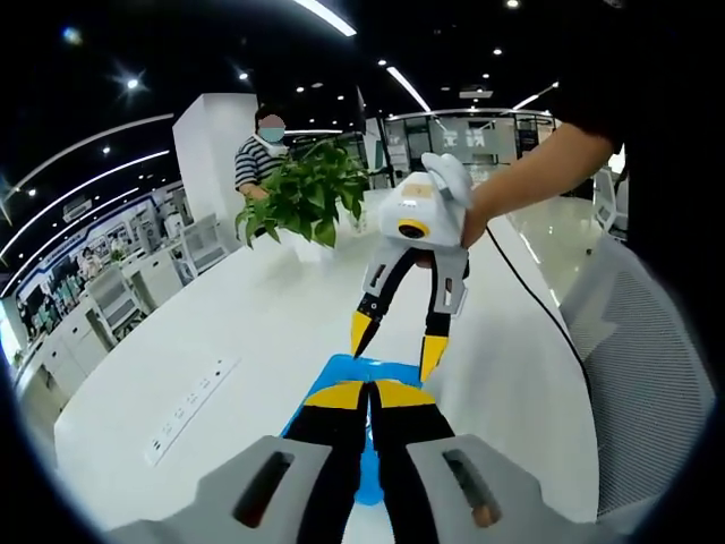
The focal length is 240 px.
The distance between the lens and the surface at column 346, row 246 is 79.8 cm.
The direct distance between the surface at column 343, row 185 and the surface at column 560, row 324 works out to 58.3 cm.
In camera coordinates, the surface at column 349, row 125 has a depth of 490.4 cm.
